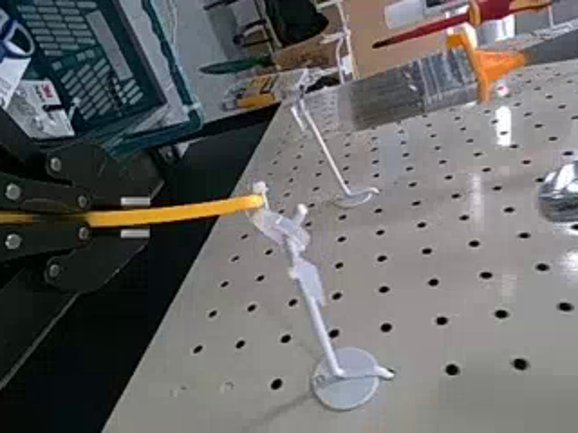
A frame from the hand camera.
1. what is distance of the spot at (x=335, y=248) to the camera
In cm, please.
28.4
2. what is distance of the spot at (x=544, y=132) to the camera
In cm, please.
32.2
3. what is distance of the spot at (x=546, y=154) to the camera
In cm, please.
29.4
